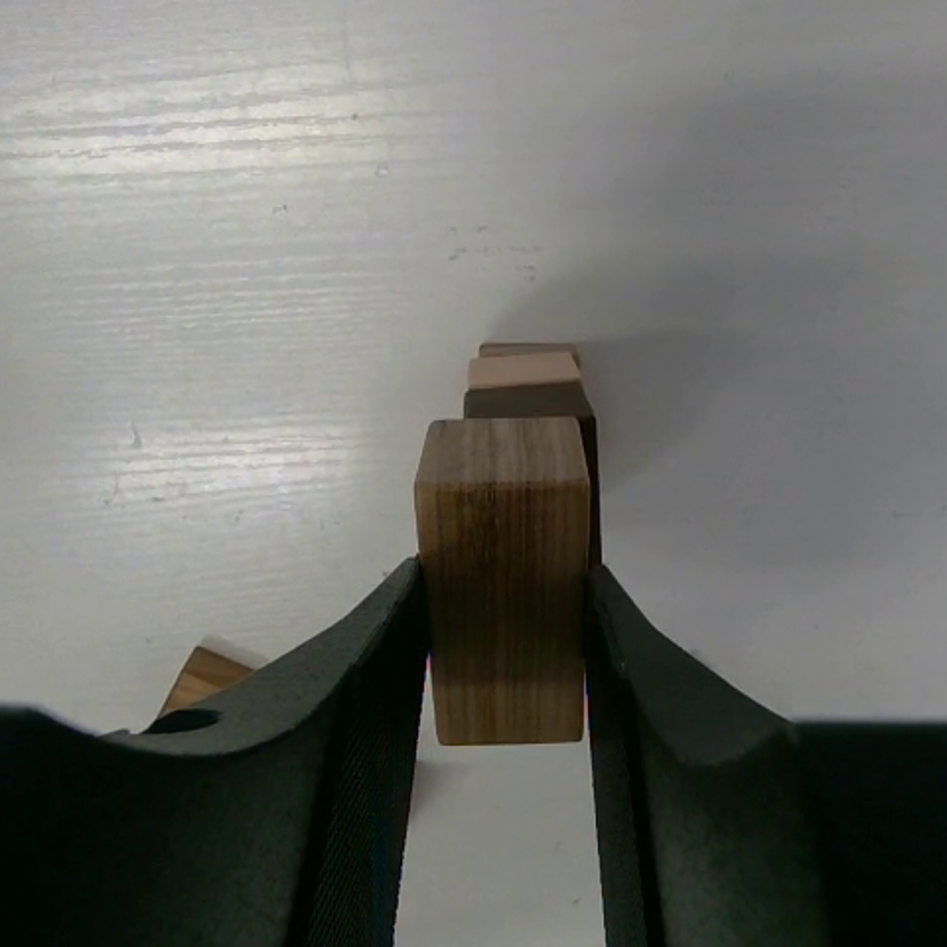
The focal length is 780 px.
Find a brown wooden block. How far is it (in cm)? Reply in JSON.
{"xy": [502, 575], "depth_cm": 14.0}
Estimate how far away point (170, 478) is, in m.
0.248
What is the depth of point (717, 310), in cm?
23.9
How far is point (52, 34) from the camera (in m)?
0.199
